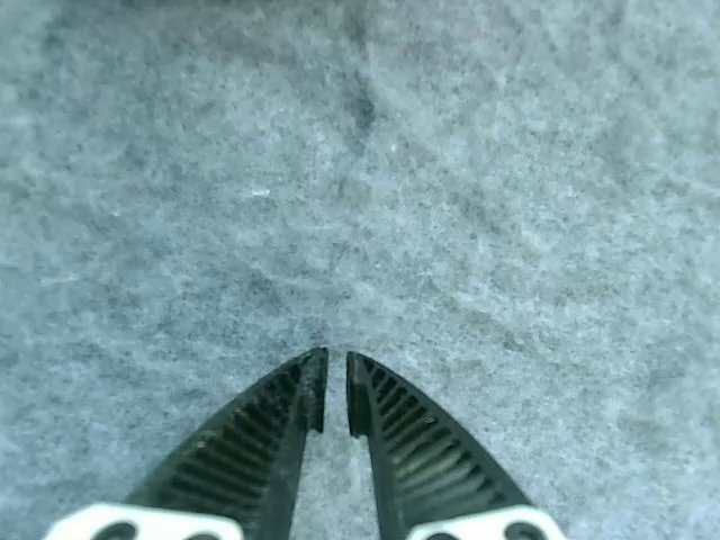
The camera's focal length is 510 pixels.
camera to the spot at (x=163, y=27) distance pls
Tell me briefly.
The depth of the spot at (x=163, y=27) is 5.4 inches.

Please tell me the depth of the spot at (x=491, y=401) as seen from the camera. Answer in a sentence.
From the lens, the spot at (x=491, y=401) is about 5.3 inches away.

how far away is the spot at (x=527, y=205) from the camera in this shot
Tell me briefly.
The depth at the spot at (x=527, y=205) is 5.5 inches.

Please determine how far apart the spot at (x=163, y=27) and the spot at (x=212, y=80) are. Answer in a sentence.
The distance separating the spot at (x=163, y=27) and the spot at (x=212, y=80) is roughly 0.8 inches.

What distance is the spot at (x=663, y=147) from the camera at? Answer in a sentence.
Along the camera's viewing axis, the spot at (x=663, y=147) is 5.8 inches out.

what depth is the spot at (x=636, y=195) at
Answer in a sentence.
Looking through the camera, the spot at (x=636, y=195) is about 5.7 inches away.

